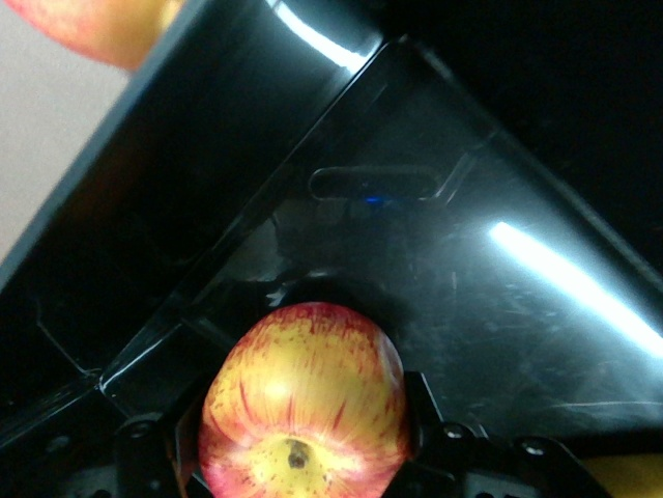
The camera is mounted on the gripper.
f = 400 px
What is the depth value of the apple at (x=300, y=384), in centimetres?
It's roughly 11.6 cm from the lens.

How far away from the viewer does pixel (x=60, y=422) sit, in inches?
It's roughly 7.1 in from the lens.

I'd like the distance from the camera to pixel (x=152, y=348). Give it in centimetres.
Close to 19.4 cm.

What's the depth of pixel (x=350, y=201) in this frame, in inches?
That's 6.7 in.

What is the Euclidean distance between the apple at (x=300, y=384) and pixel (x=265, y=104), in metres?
Close to 0.082 m.

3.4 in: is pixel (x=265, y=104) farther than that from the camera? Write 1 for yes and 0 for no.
1

